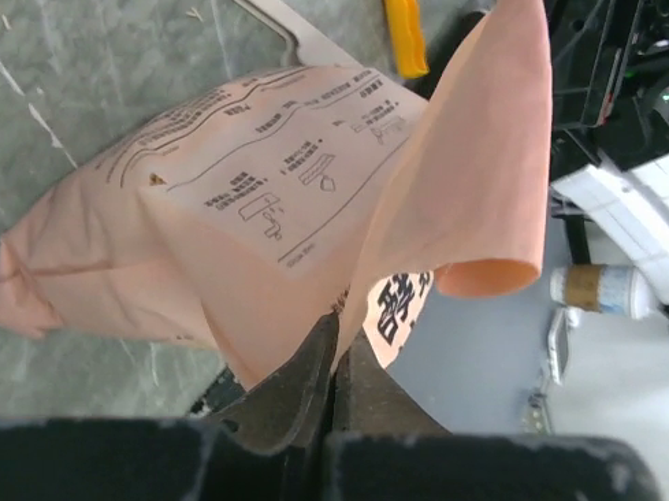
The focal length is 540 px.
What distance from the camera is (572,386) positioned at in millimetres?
1265

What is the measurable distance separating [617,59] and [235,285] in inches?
11.50

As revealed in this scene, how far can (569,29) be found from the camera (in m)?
0.324

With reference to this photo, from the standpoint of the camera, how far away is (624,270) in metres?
0.817

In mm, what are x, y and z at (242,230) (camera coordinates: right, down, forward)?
(-33, -7, 194)

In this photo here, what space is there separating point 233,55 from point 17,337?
0.209 meters

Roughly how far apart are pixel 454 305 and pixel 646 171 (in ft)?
0.811

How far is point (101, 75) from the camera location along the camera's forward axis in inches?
11.32

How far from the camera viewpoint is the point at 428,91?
499mm

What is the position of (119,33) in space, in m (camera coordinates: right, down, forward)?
(-0.114, -0.116, 0.294)

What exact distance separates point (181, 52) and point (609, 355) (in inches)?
45.40

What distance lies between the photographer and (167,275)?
0.213 m

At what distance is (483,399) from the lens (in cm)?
69.3

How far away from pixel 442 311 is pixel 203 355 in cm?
31.7

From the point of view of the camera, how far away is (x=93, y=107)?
0.936 ft

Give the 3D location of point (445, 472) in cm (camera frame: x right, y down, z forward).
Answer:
(0.7, 1.4, 3.2)

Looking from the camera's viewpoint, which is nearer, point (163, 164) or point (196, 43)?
point (163, 164)

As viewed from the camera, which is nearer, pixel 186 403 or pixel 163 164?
pixel 163 164

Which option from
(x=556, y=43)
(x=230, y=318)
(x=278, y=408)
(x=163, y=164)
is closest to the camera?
(x=278, y=408)

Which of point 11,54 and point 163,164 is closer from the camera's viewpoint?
point 163,164

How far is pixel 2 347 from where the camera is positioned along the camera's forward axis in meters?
0.257

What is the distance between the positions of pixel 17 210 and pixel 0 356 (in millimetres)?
69

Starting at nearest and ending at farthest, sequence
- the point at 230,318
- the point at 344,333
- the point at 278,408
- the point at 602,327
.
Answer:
the point at 278,408
the point at 344,333
the point at 230,318
the point at 602,327
